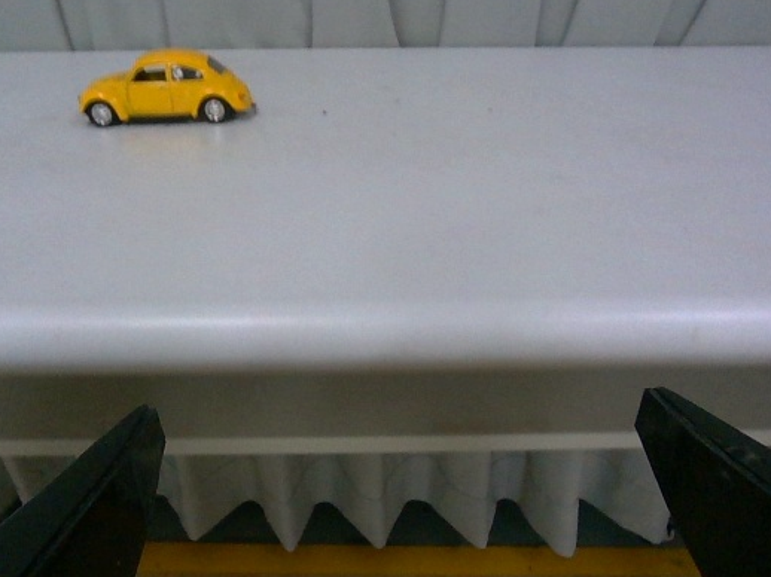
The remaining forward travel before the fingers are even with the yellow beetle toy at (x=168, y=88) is thirty-five centimetres.
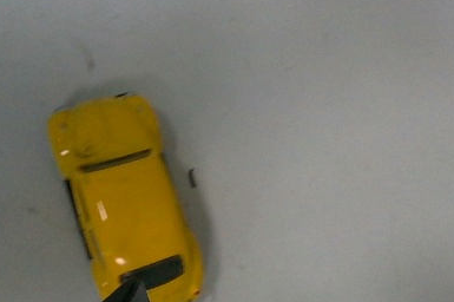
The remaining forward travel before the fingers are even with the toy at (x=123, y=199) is nine centimetres.
